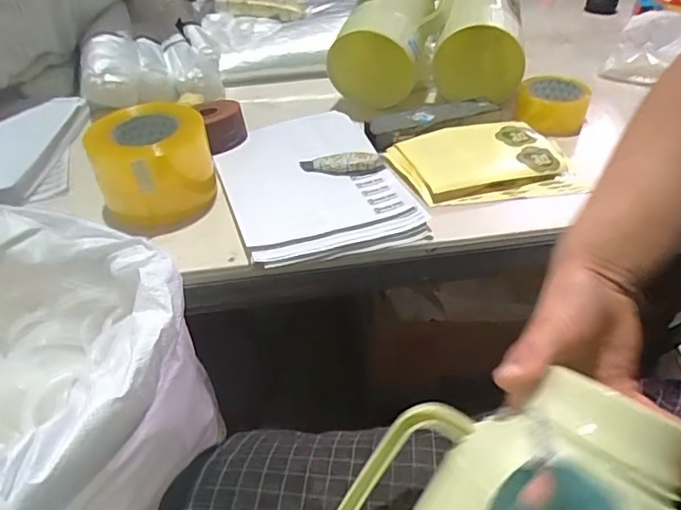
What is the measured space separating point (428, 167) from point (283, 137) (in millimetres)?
238

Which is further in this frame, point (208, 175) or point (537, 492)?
point (208, 175)

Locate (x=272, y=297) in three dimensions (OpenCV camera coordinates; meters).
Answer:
(-0.079, 0.049, 0.614)

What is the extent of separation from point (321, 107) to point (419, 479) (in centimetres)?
81.2

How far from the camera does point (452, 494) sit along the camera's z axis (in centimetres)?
27.9

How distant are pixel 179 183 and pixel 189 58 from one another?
0.382 m

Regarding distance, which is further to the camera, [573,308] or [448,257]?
[448,257]

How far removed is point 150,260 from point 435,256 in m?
0.321

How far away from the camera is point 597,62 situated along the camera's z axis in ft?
3.216

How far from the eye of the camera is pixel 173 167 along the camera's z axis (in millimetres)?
638

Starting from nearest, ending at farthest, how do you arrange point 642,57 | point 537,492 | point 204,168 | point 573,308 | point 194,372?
point 537,492, point 573,308, point 194,372, point 204,168, point 642,57

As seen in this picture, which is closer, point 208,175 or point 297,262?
point 297,262

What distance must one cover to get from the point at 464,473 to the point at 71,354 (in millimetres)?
345

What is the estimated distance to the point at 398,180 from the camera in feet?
2.196

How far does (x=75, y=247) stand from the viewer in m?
0.448

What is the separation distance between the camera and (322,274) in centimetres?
60.3

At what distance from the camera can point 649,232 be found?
352 mm

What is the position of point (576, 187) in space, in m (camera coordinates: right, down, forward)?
(0.299, -0.086, 0.667)

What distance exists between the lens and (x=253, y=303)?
2.028 feet

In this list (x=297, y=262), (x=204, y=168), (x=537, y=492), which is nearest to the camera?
(x=537, y=492)

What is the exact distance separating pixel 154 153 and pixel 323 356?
470mm

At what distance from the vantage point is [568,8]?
1.172m

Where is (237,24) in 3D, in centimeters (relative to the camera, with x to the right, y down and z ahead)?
(-20.1, -44.9, 102.8)
